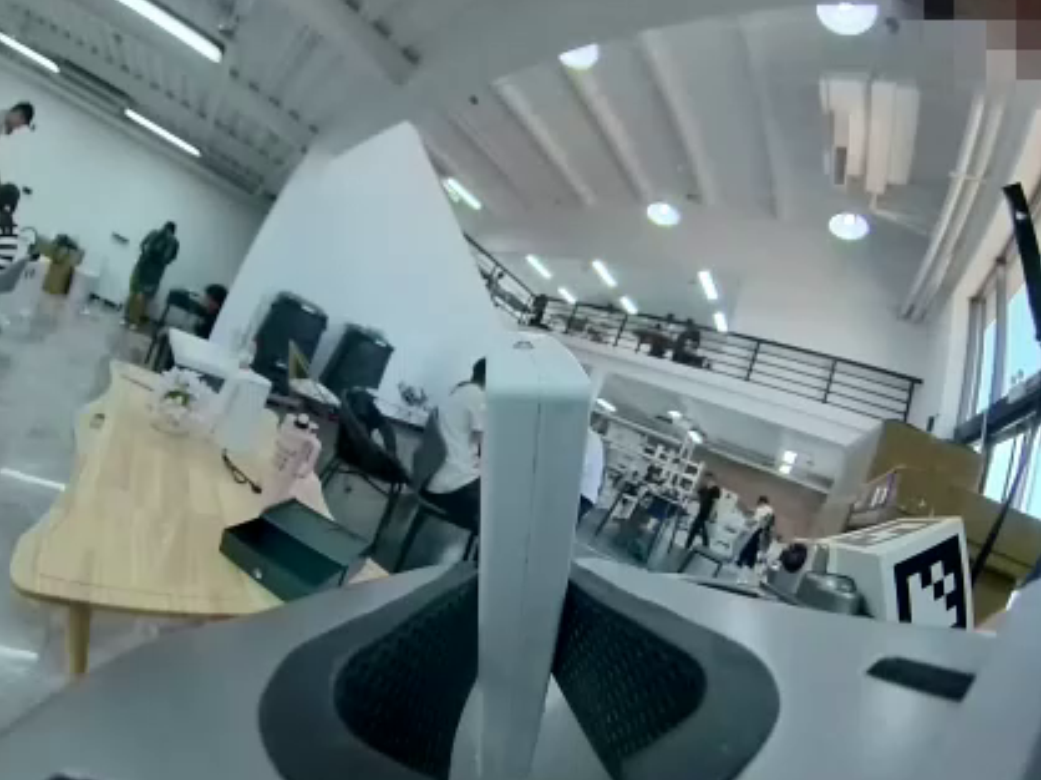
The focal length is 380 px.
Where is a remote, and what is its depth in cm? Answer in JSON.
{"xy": [536, 484], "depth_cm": 7.5}
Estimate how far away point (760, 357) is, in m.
5.36
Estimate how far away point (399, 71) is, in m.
1.92
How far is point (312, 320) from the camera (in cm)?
352.0
